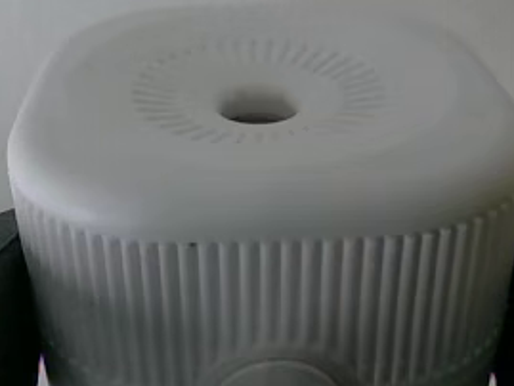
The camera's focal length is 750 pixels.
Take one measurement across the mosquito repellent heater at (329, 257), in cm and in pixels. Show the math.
True size ≈ 4.9 cm
Opposite edges: (25, 257), (513, 257)
Apparent size = 513 − 25 = 488 px
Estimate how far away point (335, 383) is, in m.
0.073
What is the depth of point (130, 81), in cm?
8.7
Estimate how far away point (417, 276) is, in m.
0.070
